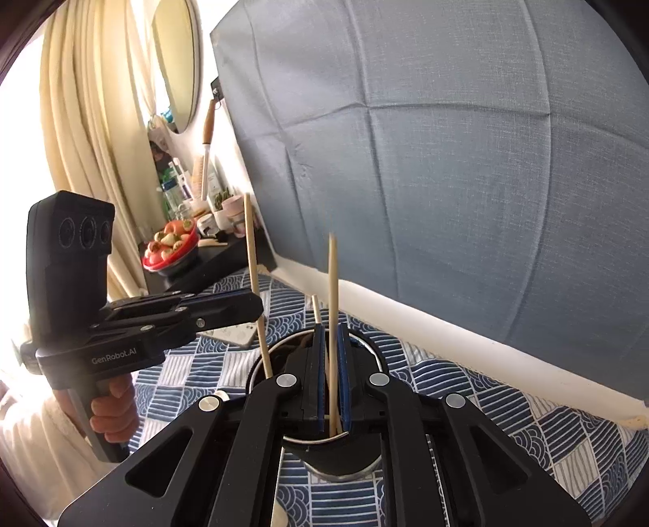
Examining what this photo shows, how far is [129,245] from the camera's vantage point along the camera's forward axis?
82.4 cm

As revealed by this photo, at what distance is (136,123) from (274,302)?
40.65 inches

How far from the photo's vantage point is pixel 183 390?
345mm

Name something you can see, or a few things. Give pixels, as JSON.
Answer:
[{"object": "round metal utensil holder", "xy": [366, 347]}]

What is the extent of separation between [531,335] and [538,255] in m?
0.123

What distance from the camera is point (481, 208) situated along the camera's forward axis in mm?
224

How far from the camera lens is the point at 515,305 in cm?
24.3

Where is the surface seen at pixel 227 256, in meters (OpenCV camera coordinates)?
(-0.242, -0.032, 0.599)

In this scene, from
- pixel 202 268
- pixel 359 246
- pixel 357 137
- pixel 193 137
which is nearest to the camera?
pixel 357 137

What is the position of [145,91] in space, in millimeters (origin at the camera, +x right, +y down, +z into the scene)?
(-819, -823, 697)

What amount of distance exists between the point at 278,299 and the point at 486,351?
0.391 meters

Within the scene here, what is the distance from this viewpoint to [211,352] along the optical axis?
411mm

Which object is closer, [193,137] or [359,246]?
[359,246]

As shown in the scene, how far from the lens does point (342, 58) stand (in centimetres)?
22.6

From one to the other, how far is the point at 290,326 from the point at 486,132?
1.324ft

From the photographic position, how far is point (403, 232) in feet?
1.068

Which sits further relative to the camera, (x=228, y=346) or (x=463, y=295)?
(x=228, y=346)

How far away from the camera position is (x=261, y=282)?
1.796 feet
